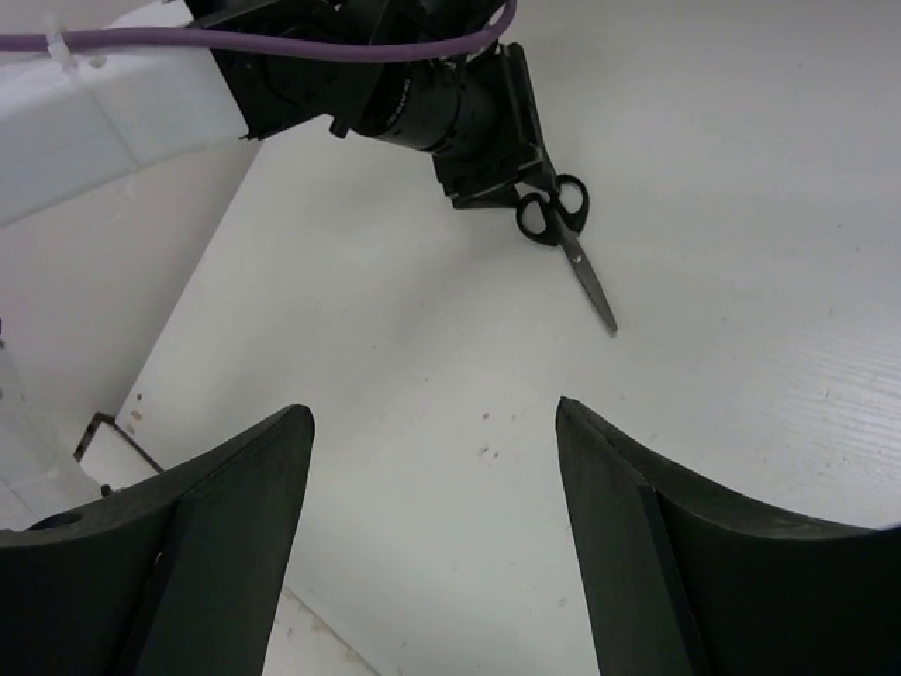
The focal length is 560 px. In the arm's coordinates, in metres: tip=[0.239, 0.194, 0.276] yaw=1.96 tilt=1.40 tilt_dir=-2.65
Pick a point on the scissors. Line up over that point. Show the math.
Scissors: pixel (565, 226)
Going straight down, the gripper lands at: (663, 539)
Offset right in the picture ~ -0.028 m
Offset up in the picture ~ 0.243 m
Picture right, in the arm's axes = (cos(yaw), sin(yaw)) = (cos(1.96), sin(1.96)) = (-0.379, 0.925)
Picture up, in the arm's axes = (-sin(yaw), cos(yaw)) = (-0.925, -0.379)
Move = offset right * picture right + offset up * picture up = -0.028 * (-0.379, 0.925) + 0.243 * (-0.925, -0.379) = (-0.214, -0.118) m
Target = tip + move = (0.239, 0.194) + (-0.214, -0.118) = (0.025, 0.076) m
Distance to move = sqrt((-0.214)**2 + (-0.118)**2) = 0.244 m
Already lined up (within 0.02 m)? 0.244 >= 0.02, so no
